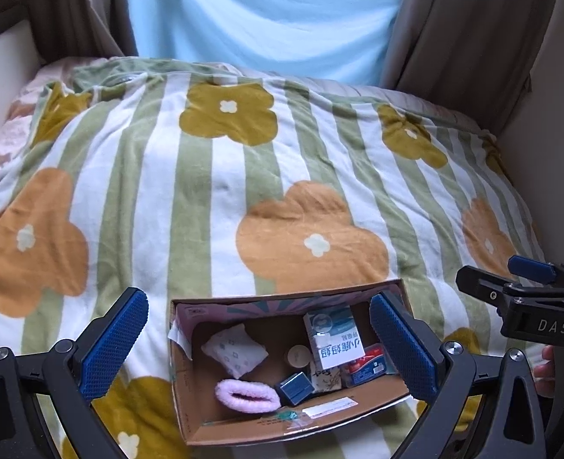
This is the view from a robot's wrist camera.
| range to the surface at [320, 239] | 41cm. |
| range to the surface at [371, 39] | 74cm. |
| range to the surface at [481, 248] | 44cm. |
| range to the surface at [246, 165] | 44cm. |
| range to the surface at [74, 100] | 47cm. |
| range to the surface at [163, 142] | 43cm. |
